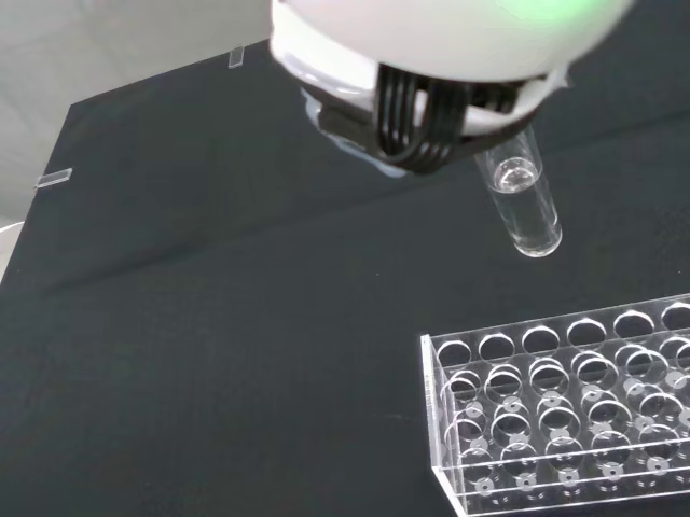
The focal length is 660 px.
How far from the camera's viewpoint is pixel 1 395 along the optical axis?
1.853ft

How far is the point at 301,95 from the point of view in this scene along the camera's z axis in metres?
0.708

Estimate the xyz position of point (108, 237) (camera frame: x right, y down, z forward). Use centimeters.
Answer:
(-23.8, -2.2, 65.7)

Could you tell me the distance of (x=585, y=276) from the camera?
459 millimetres

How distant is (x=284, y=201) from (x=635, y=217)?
0.977ft

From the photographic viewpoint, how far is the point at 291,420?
46.0cm

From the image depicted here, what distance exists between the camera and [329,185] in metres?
0.604

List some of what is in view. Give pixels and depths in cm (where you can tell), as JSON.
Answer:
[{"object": "tube", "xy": [521, 201]}, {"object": "rack", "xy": [560, 408], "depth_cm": 40.2}]

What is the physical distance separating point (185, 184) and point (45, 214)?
0.170 meters

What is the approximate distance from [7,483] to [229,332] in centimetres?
19.9

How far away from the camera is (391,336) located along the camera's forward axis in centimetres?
47.7

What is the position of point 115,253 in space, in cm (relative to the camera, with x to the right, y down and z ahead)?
(-22.3, -0.6, 63.7)

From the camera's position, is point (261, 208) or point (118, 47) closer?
point (261, 208)

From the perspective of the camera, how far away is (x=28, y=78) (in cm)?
125.4

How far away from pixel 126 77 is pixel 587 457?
1.136 meters

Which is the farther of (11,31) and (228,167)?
(11,31)

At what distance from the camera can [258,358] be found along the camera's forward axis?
50.4cm

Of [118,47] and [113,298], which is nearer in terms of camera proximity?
[113,298]
